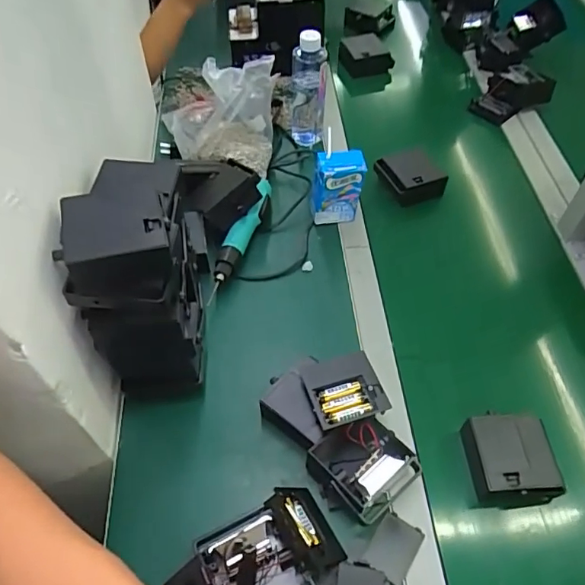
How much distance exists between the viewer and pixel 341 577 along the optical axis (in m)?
0.470

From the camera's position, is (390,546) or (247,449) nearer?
(390,546)

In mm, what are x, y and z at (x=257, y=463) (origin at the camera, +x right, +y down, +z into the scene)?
(-40, 193, 561)

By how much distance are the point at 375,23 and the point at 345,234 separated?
723 millimetres

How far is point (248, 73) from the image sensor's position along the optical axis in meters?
0.824

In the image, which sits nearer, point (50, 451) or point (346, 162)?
point (50, 451)

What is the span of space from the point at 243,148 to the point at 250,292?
26.2 cm

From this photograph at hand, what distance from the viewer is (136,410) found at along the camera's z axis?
1.913ft

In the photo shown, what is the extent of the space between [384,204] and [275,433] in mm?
510

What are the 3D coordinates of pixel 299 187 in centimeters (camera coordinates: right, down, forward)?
(1.2, -17.2, 84.7)

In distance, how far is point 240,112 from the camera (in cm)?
84.6

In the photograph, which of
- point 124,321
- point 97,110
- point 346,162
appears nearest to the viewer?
point 124,321

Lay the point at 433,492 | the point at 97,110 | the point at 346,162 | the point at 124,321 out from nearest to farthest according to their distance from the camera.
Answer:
the point at 124,321 → the point at 346,162 → the point at 97,110 → the point at 433,492

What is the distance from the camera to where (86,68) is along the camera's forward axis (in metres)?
0.760

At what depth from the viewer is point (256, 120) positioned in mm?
874

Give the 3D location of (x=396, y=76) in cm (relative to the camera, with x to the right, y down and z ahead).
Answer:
(28.1, -57.9, 138.4)

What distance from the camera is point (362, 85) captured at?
3.589 feet

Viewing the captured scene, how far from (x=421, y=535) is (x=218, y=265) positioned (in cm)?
41.6

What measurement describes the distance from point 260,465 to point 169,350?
0.165 metres

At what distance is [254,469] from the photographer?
1.834ft

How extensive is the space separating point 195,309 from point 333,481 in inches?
9.69

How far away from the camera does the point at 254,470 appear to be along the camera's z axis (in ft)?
1.833

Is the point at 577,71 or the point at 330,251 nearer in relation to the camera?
the point at 330,251
